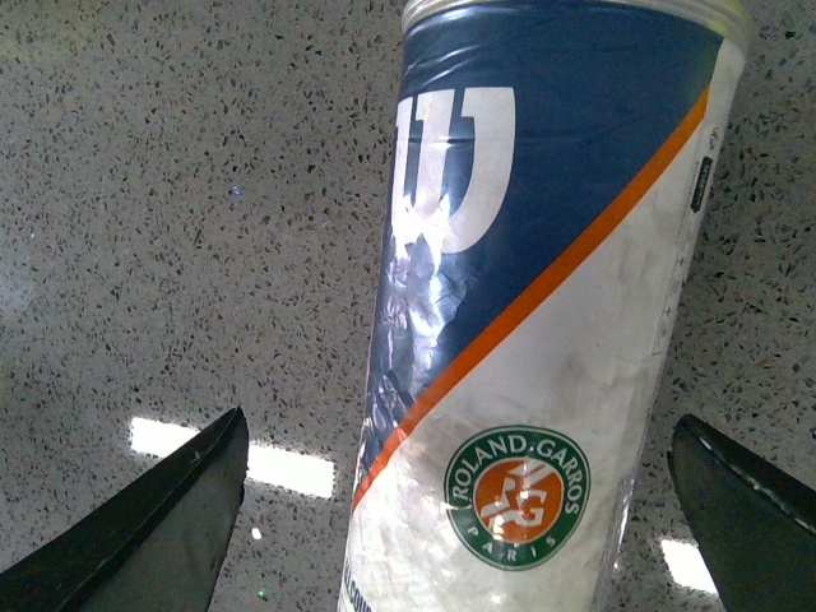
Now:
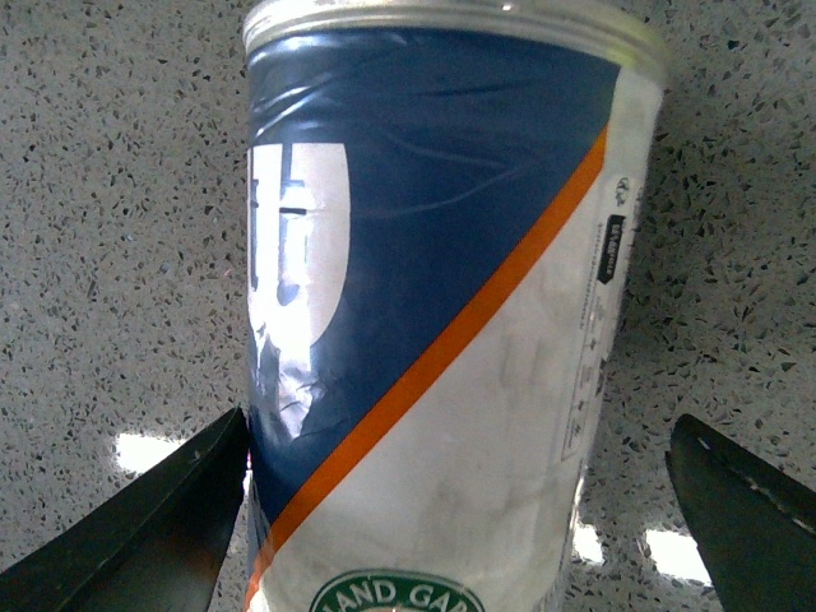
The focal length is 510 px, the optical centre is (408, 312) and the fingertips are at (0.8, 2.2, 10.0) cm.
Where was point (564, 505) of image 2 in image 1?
[647, 397]
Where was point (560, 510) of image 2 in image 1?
[645, 400]
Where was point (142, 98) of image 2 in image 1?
[258, 69]
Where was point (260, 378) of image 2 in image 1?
[409, 281]
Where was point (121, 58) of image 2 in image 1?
[242, 33]
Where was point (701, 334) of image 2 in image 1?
[748, 287]
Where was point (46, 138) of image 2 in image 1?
[167, 102]
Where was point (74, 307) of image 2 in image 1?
[180, 254]
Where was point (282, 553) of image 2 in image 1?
[425, 421]
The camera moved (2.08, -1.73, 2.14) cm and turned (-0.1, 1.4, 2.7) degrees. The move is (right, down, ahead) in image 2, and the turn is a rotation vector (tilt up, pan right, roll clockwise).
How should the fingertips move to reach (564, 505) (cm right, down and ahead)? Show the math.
Same point in image 1: (647, 397)
Lens distortion: small
With the camera's turn undone = (647, 397) rotated by (0.1, -1.4, -2.7) degrees = (636, 384)
Shift in y = 384 - 505 = -121 px
Pixels from centre = 384 - 312 = 72 px
Depth = (focal length × move down - pixels from centre × move ahead) / shift = (510 × (-1.73) - 72 × 2.14) / (-121) = (-882.3 - 154.08) / (-121) = -1036.38 / (-121) = 8.6 cm
Right of the camera = (x - centre x) × depth / focal length = (564 - 408) × 8.6 / 510 = 2.6 cm
Down from the camera = (y - centre y) × depth / focal length = (505 - 312) × 8.6 / 510 = 3.3 cm
Offset = (right, down, depth) - fingertips = (2.6, 3.3, 8.6) - (0.8, 2.2, 10.0) = (1.8, 1.1, -1.4) cm
Between the fingers? yes
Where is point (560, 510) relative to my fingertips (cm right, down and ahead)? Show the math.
Same point in image 1: (645, 400)
Lens distortion: small
With the camera's turn undone = (645, 400) rotated by (0.1, -1.4, -2.7) degrees = (634, 387)
Shift in y = 387 - 510 = -123 px
Pixels from centre = 387 - 312 = 75 px
Depth = (focal length × move down - pixels from centre × move ahead) / shift = (510 × (-1.73) - 75 × 2.14) / (-123) = (-882.3 - 160.5) / (-123) = -1042.8 / (-123) = 8.5 cm
Right of the camera = (x - centre x) × depth / focal length = (560 - 408) × 8.5 / 510 = 2.5 cm
Down from the camera = (y - centre y) × depth / focal length = (510 - 312) × 8.5 / 510 = 3.3 cm
Offset = (right, down, depth) - fingertips = (2.5, 3.3, 8.5) - (0.8, 2.2, 10.0) = (1.7, 1.1, -1.5) cm
Between the fingers? yes
